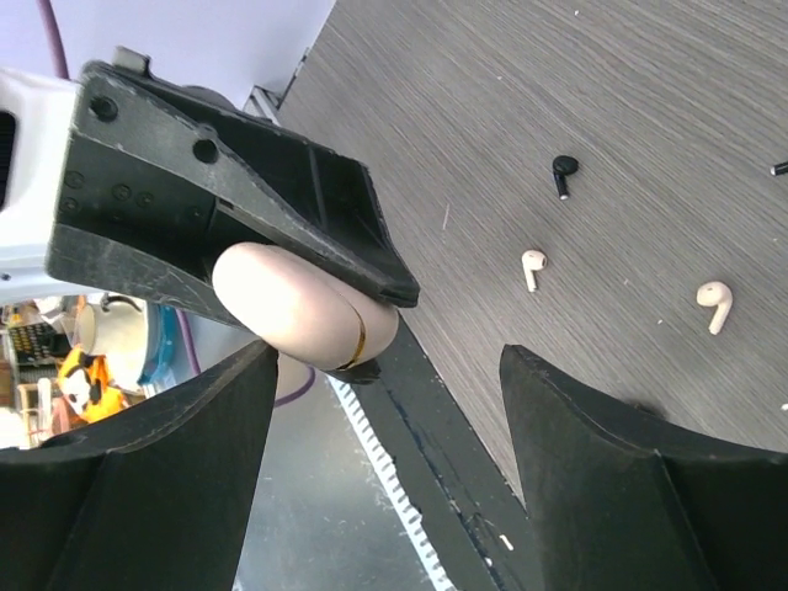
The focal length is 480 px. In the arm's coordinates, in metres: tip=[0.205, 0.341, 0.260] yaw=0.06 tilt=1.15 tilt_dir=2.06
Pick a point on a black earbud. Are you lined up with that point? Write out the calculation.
Black earbud: at (564, 165)
Where the gripper would land if lowered straight down: (386, 353)
Offset right in the image ≈ -0.037 m, after correcting for the viewing angle (in raw pixels, the point is right of the landing spot)
Offset up in the image ≈ 0.136 m
Image right, in the arm's axes = (cos(yaw), sin(yaw)) = (cos(0.06), sin(0.06)) = (0.998, 0.060)
Image up, in the arm's axes = (-sin(yaw), cos(yaw)) = (-0.060, 0.998)
Move = offset right * image right + offset up * image up = -0.037 * (0.998, 0.060) + 0.136 * (-0.060, 0.998) = (-0.045, 0.134) m
New position = tip + move = (0.205, 0.341) + (-0.045, 0.134) = (0.160, 0.475) m
Distance to move = sqrt((-0.045)^2 + 0.134^2) = 0.141 m
Lined up (within 0.02 m)? 0.141 >= 0.02, so no
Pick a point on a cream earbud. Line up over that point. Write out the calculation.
Cream earbud: at (712, 294)
Where the gripper would land if lowered straight down: (386, 353)
Offset right in the image ≈ 0.050 m
Offset up in the image ≈ 0.034 m
Image right, in the arm's axes = (cos(yaw), sin(yaw)) = (cos(0.06), sin(0.06)) = (0.998, 0.060)
Image up, in the arm's axes = (-sin(yaw), cos(yaw)) = (-0.060, 0.998)
Move = offset right * image right + offset up * image up = 0.050 * (0.998, 0.060) + 0.034 * (-0.060, 0.998) = (0.048, 0.037) m
New position = tip + move = (0.205, 0.341) + (0.048, 0.037) = (0.253, 0.378) m
Distance to move = sqrt(0.048^2 + 0.037^2) = 0.061 m
Lined up already (within 0.02 m)? 0.061 >= 0.02, so no
